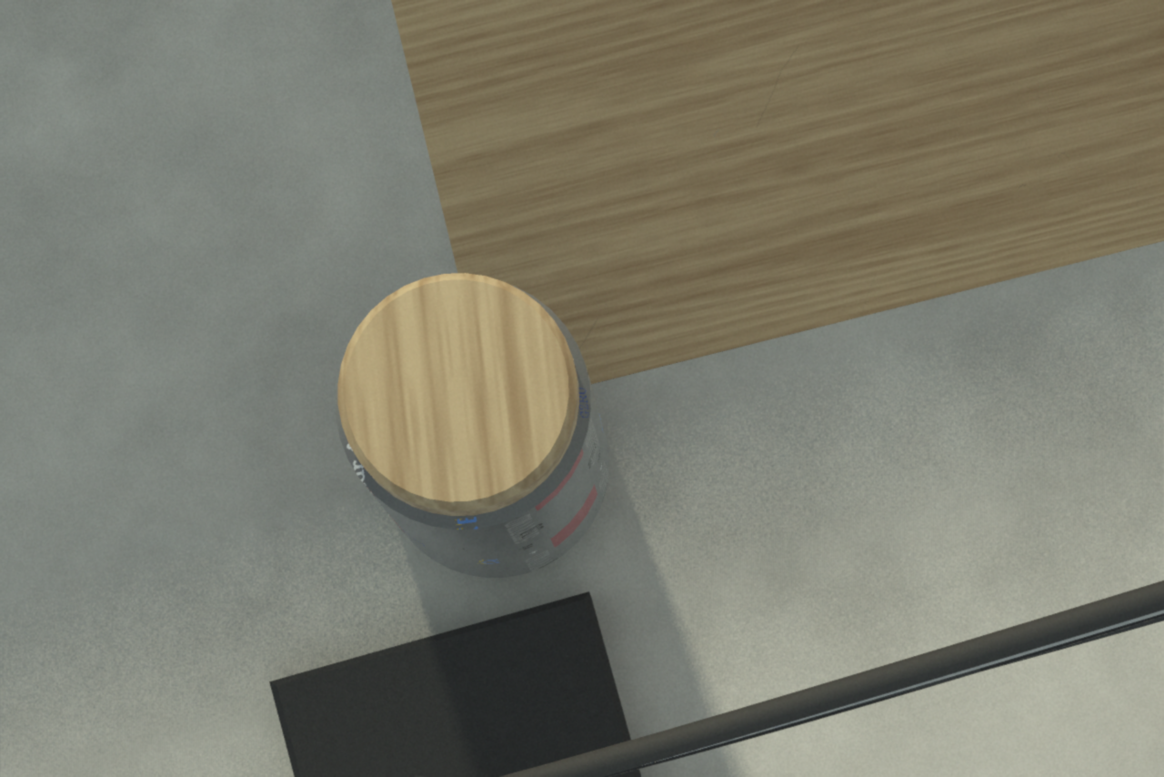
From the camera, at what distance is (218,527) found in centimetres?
105.9

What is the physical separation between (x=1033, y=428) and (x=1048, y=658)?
0.216 feet

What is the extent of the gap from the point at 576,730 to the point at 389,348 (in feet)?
0.528

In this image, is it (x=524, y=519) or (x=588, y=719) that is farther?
(x=588, y=719)

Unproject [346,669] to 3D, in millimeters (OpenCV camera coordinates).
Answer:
(-66, 79, 1036)

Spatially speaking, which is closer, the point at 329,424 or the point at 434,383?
the point at 434,383

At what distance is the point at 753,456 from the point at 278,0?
0.194 meters

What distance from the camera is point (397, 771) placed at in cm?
103.1

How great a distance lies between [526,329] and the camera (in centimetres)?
91.7

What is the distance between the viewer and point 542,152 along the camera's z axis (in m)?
1.071

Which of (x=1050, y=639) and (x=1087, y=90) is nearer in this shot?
(x=1050, y=639)

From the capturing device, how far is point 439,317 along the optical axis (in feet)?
3.013

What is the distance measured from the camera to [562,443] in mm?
914

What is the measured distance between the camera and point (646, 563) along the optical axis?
41.39 inches

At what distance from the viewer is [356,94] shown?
1.077m

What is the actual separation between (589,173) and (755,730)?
0.893 ft

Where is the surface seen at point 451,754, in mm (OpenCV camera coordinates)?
(-37, 103, 1031)
